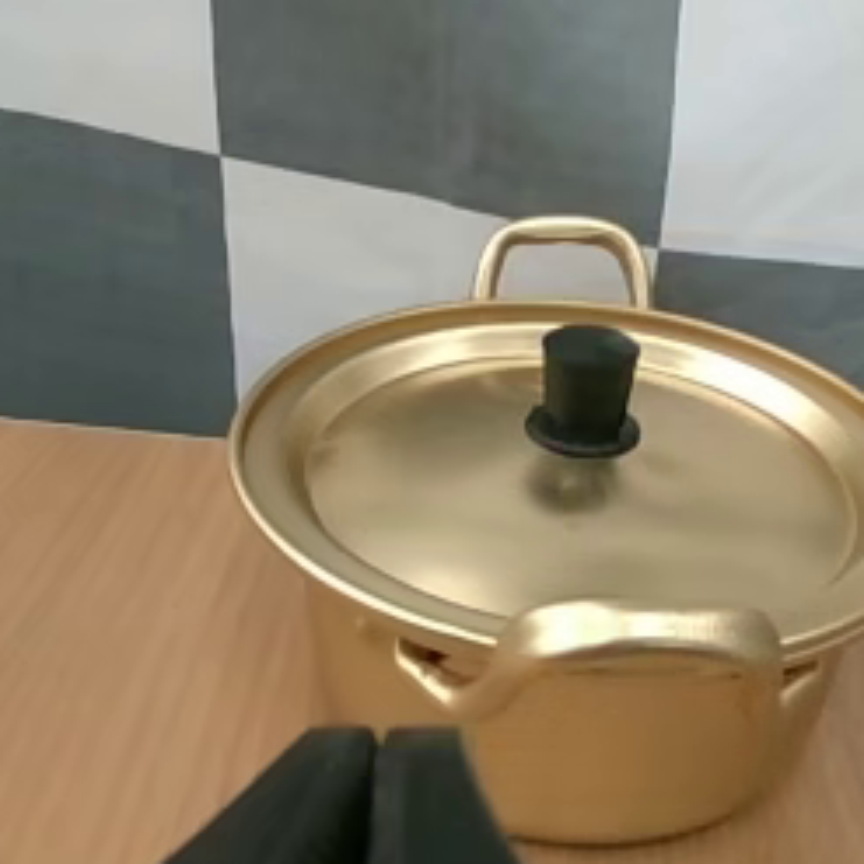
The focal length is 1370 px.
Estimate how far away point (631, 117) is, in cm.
43.5
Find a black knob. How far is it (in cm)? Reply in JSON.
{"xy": [582, 421], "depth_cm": 32.4}
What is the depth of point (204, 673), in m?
0.359
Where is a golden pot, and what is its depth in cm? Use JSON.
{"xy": [634, 683], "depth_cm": 27.1}
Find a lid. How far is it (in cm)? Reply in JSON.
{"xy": [449, 459], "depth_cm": 32.5}
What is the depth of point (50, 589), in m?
0.388
